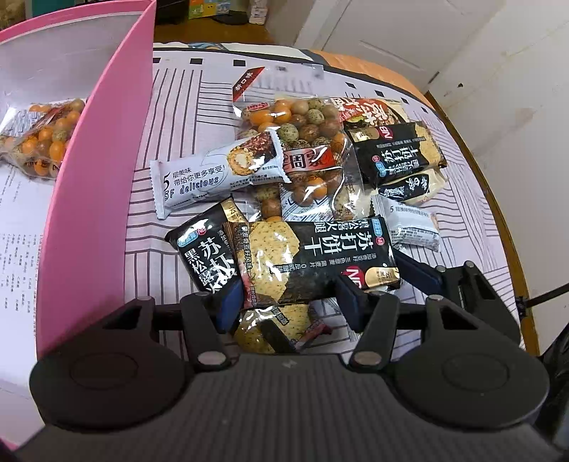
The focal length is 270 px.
### how far between the point at (x=83, y=78) and the white wafer bar near (x=213, y=171)
Give it in millimetres.
184

### Camera-to-black cracker packet near (x=320, y=259) range? Give it in millimetres.
162

### how much behind the white wafer bar near (x=213, y=171) is the striped tablecloth near (x=185, y=89)
Give it in millimetres.
68

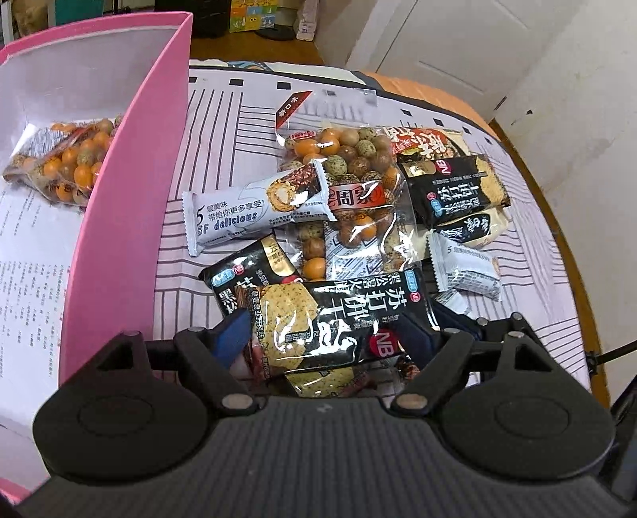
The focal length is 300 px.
### how far between the wooden floor near (x=255, y=50) and the point at (x=195, y=373)
Give it in millimetres.
1437

### Camera-to-point at (x=195, y=373) range? Give it in millimetres.
71

### how much behind the point at (x=476, y=187) is the point at (x=525, y=100)
Give it in millimetres.
963

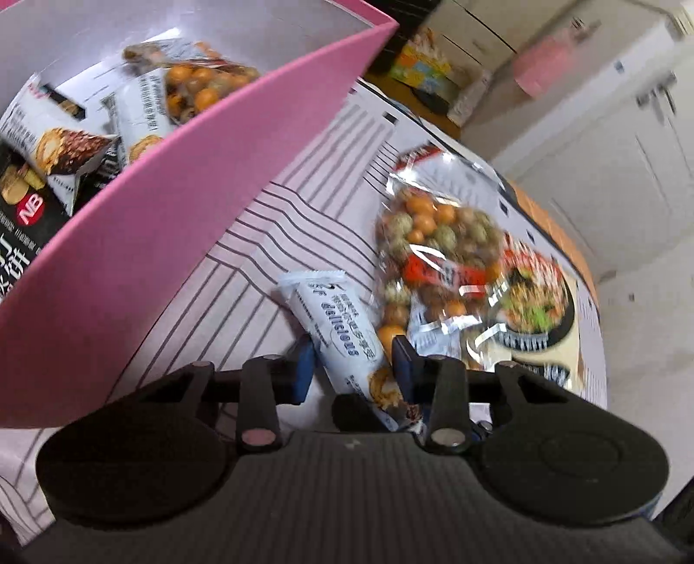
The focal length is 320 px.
### how far between the pink box near (x=174, y=208) and the point at (x=443, y=290)
Give it in millimetres.
157

### Camera-to-point at (x=208, y=17) range? Give it in millimetres.
202

